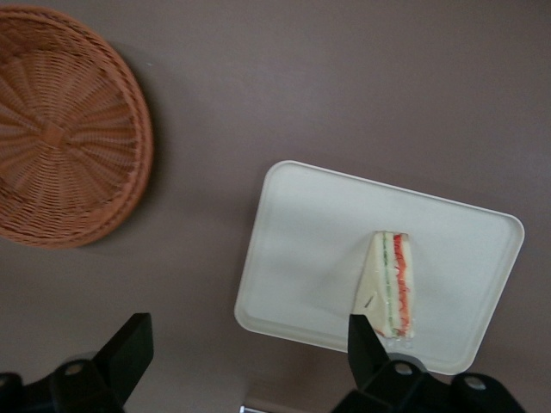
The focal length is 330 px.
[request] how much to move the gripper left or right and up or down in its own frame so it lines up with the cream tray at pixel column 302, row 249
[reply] It's 5.0 centimeters right and 5.8 centimeters down in the gripper's frame.
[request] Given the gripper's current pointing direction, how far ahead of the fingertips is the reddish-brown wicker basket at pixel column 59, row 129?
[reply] 30.6 centimeters forward.
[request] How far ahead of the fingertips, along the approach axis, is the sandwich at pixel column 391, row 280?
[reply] Approximately 26.1 centimeters.
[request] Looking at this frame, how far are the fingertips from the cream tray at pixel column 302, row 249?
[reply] Close to 32.9 centimeters.
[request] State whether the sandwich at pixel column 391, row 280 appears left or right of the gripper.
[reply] Right, as far as I can tell.
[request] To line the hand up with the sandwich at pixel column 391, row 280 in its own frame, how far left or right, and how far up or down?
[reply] In gripper coordinates, pointing the fingers straight at the sandwich at pixel column 391, row 280 calls for a shift of 16.2 centimeters right and 8.2 centimeters down.
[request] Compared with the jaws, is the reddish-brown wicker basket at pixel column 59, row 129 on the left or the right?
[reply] Left, judging by the image.
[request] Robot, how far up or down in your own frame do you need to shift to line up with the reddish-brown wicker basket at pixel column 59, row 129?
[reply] Target offset 11.3 centimeters up.
